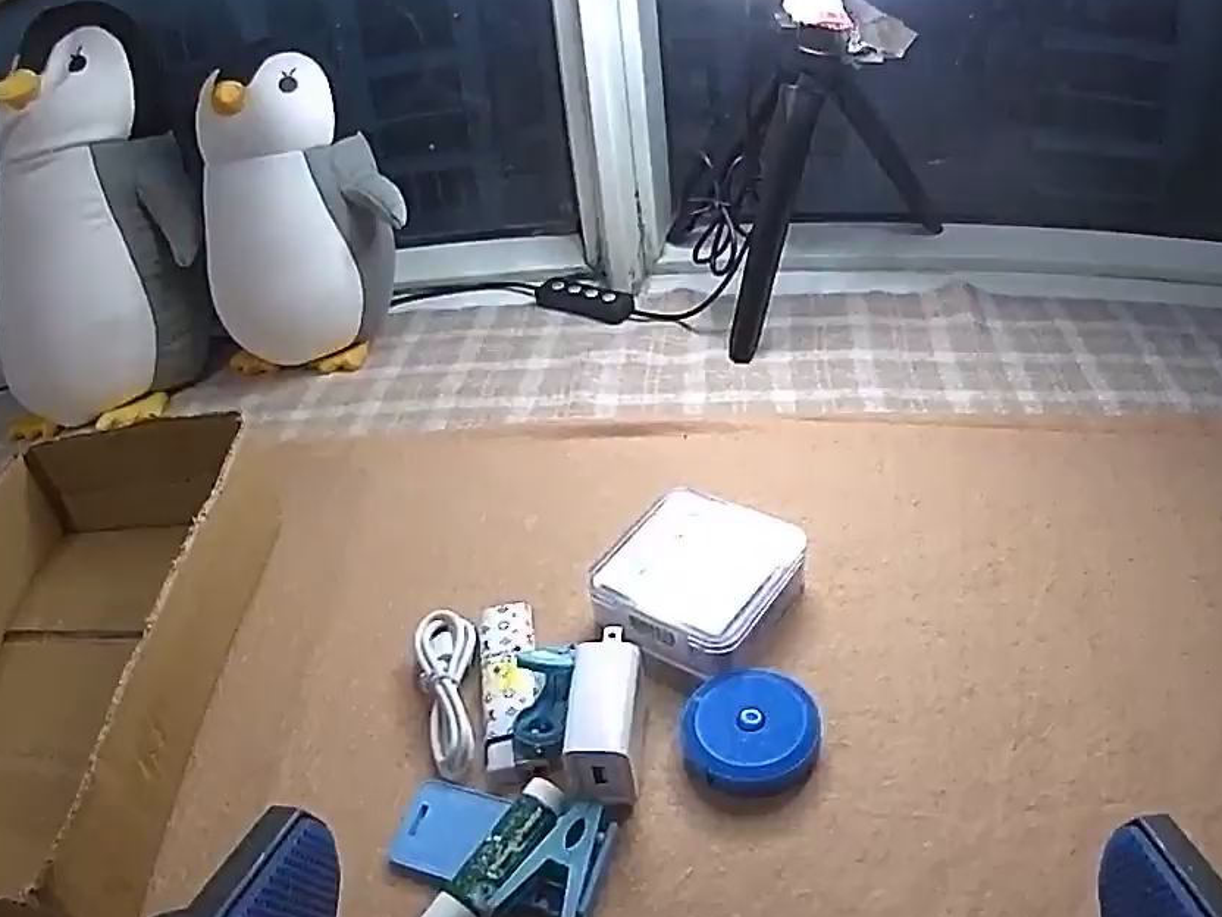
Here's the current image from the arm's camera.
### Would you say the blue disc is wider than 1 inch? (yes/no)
yes

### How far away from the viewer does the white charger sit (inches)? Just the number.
11.6

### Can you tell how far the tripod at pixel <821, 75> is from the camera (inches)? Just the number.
17.4

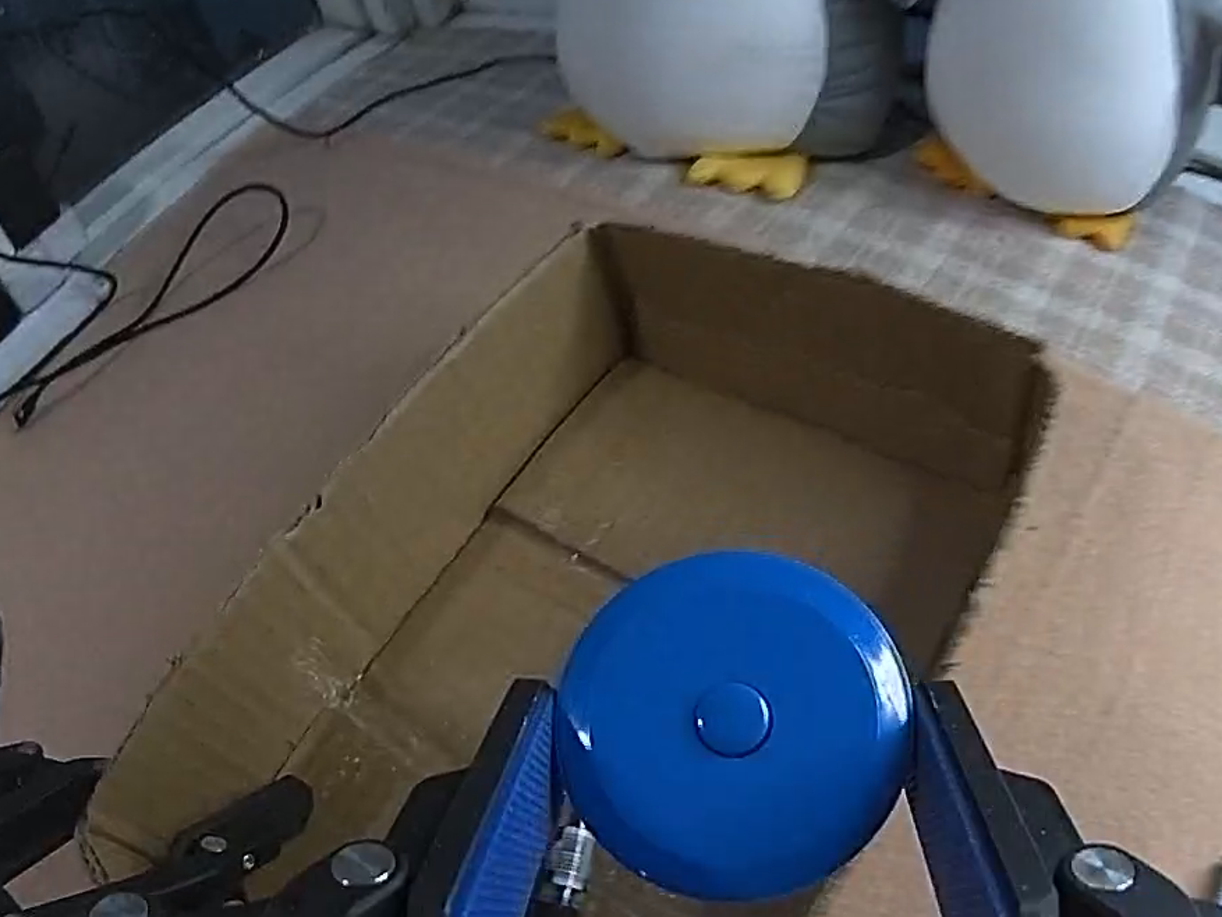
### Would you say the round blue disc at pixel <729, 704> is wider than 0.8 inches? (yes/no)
yes

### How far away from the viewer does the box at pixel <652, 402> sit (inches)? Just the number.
12.0

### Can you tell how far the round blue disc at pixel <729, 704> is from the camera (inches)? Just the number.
4.4

